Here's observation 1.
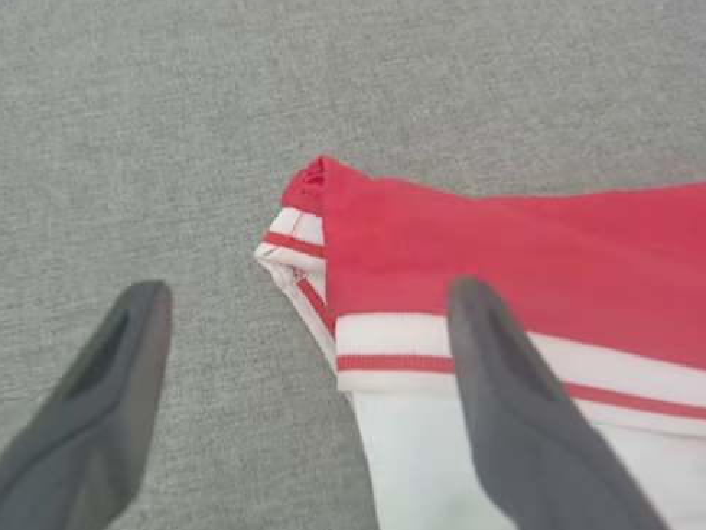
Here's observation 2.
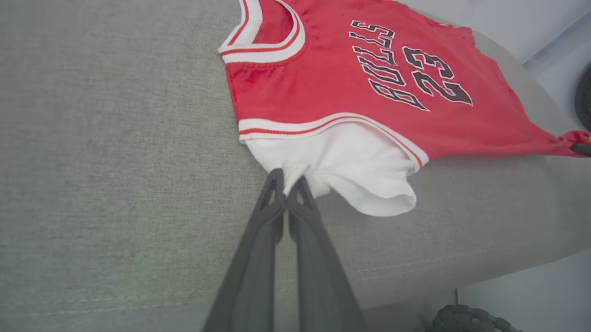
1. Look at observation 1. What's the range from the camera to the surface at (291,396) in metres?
About 0.199m
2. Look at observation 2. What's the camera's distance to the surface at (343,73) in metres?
About 0.245m
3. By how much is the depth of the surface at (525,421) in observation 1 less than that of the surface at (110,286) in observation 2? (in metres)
0.044m
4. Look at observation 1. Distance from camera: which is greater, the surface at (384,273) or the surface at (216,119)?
The surface at (216,119)
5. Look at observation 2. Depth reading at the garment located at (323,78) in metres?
About 0.233m
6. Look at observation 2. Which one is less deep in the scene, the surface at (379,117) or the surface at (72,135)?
The surface at (72,135)
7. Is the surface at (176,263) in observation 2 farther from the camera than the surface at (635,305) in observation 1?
Nope
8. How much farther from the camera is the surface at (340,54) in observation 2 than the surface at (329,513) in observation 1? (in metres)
0.076m
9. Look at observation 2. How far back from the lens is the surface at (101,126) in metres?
About 0.154m
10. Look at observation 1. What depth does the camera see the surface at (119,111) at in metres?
About 0.255m
